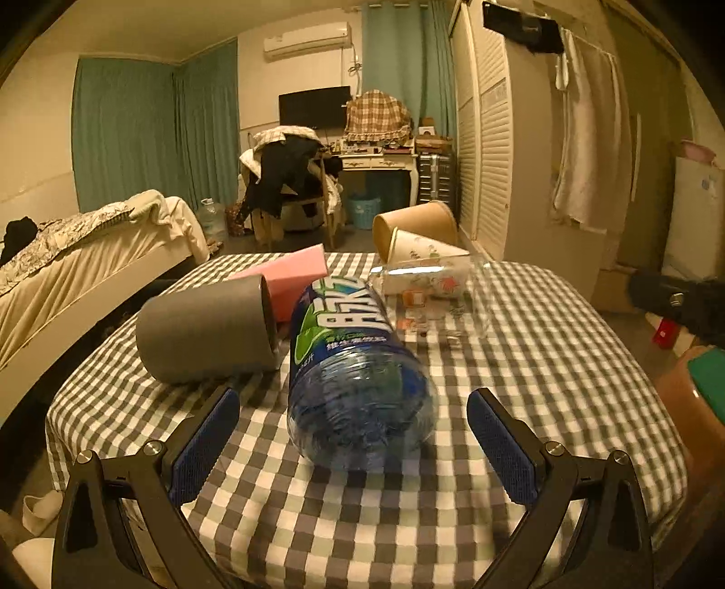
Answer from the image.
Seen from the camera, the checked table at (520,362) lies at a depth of 0.197 meters.
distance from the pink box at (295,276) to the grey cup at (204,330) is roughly 0.092 meters
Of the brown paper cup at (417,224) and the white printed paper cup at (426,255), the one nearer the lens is the white printed paper cup.
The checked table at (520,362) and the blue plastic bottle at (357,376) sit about 0.163 meters from each other.
